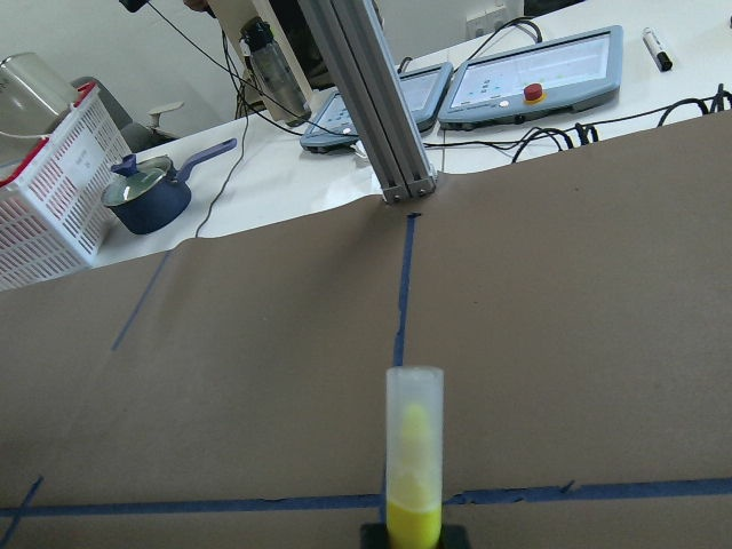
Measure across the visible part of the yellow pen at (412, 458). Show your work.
Physical size ≈ 1.5 cm
Edge pixels: (387, 458), (442, 458)
Apparent size = 442 - 387 = 55 px
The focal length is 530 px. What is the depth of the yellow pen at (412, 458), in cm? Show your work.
Depth = focal length · physical size / apparent size = 530 · 1.5 / 55 = 14.5 cm
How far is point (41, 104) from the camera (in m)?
1.17
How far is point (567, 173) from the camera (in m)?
0.59
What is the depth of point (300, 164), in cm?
108.5
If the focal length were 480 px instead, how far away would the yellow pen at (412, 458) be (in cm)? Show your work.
Depth = focal length · physical size / apparent size = 480 · 1.5 / 55 = 13.1 cm
